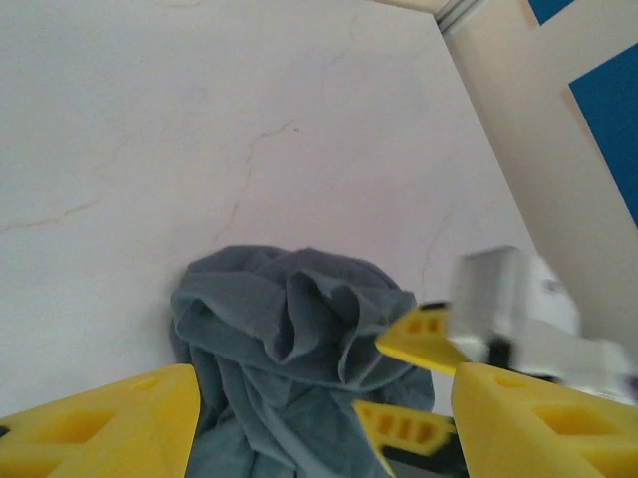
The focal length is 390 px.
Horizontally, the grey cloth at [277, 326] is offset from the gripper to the left.
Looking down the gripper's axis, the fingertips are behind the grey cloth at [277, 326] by 0.13 m.
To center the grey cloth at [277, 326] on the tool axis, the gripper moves 0.03 m left and 0.09 m down.
